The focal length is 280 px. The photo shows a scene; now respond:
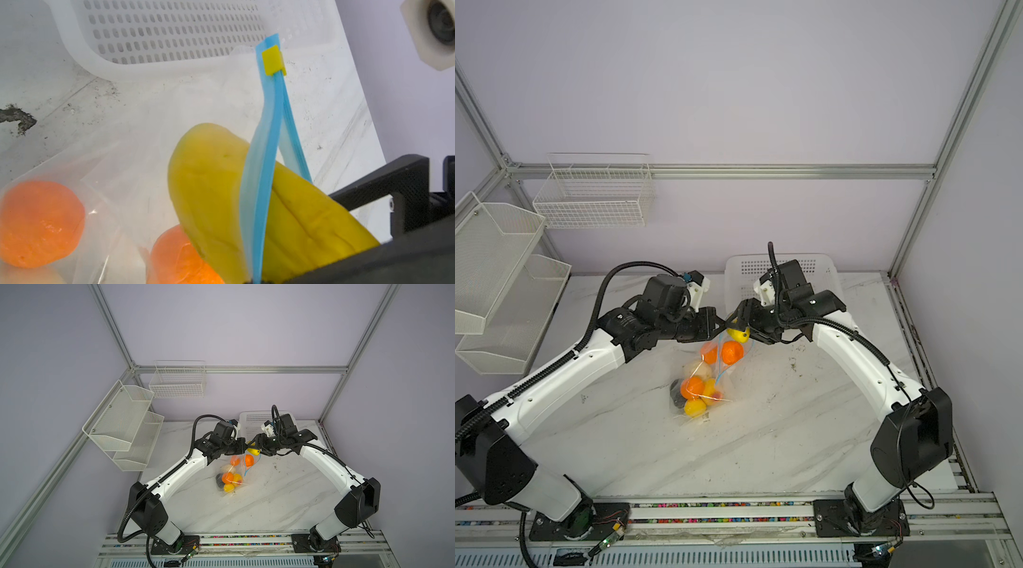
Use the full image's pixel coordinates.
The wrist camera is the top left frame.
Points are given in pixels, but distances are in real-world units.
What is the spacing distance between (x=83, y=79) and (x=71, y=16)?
0.106 metres

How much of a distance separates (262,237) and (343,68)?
55.0cm

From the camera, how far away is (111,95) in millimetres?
327

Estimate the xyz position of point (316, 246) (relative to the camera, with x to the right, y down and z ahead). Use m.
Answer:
(0.032, 0.034, 0.097)

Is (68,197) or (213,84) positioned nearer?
(68,197)

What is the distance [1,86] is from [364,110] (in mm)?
579

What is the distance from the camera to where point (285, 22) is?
1.457 ft

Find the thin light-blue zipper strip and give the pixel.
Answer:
[263,161]

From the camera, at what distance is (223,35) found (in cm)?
41.2

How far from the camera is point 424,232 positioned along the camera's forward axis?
7.4cm

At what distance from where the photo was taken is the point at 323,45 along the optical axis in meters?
0.370

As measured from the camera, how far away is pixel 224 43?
40.9 centimetres

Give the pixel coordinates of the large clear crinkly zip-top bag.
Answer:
(126, 152)

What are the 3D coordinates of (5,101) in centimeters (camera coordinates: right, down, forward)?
(-19.8, -3.5, 28.1)

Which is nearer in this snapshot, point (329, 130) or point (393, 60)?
point (329, 130)

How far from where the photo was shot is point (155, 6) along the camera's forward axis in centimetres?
36.5

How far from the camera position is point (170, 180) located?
0.459ft

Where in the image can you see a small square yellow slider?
[274,60]

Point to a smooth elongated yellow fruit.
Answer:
(212, 196)

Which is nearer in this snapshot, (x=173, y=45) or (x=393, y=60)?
(x=173, y=45)

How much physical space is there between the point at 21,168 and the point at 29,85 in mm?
74
